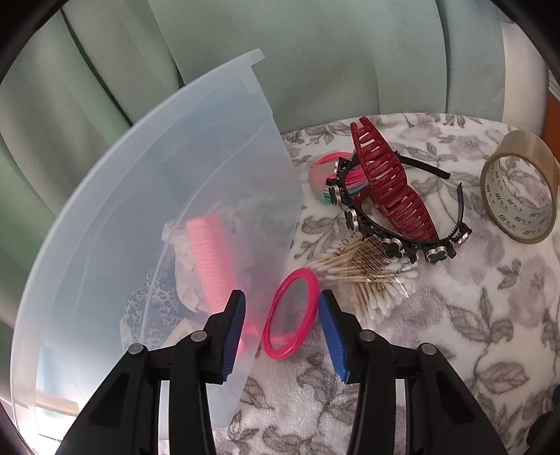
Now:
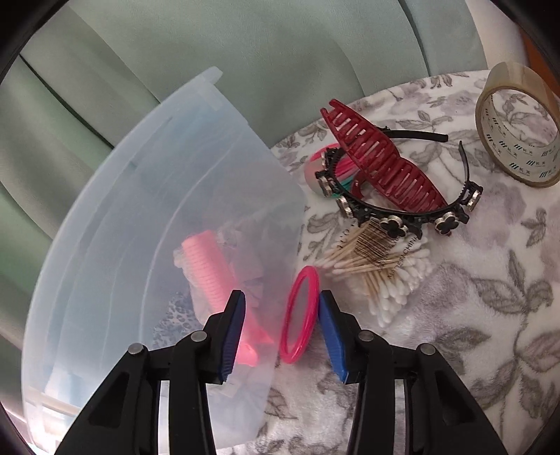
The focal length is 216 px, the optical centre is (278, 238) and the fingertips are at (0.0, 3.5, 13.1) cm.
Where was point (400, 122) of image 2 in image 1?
[409, 149]
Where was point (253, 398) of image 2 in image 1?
[228, 386]
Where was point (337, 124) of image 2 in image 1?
[362, 141]
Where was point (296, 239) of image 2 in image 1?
[290, 236]
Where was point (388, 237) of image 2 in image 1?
[384, 255]
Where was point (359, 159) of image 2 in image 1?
[373, 178]
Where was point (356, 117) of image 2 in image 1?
[379, 139]
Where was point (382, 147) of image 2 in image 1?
[395, 172]
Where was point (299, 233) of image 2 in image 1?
[293, 231]
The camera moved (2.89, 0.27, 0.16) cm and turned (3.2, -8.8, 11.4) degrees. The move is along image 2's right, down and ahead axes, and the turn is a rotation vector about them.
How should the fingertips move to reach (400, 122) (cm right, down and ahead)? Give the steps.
Same point in image 1: (409, 149)
Lens distortion: too large to triangulate
Depth by eye ~ 20.2 cm
Right of the camera ~ 14.8 cm
Down from the camera ~ -13.9 cm
From the fingertips = (right, down, depth) - fingertips = (14.8, -13.9, 20.2) - (0.0, 3.5, 13.1) = (14.8, -17.4, 7.1) cm
Would the fingertips close on that exact spot? no
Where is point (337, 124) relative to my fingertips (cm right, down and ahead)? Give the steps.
Same point in image 1: (362, 141)
Lens distortion: large, but it has little effect on this depth
Without the rotation = (362, 141) rotated by (-3.2, 8.8, -11.4) degrees = (379, 131)
Shift in x = 379 - 337 = 42 px
Pixels from centre = 379 - 278 = 101 px
Depth = (focal length * move right - pixels from centre * move ahead) / shift = (216 * 2.89 - 101 * 0.16) / 42 = (624.24 - 16.16) / 42 = 608.08 / 42 = 14.5 cm
Right of the camera ~ 4.6 cm
Down from the camera ~ -8.7 cm
From the fingertips = (right, down, depth) - fingertips = (4.6, -8.7, 14.5) - (0.0, 3.5, 13.1) = (4.6, -12.2, 1.4) cm
Would the fingertips close on that exact spot? no
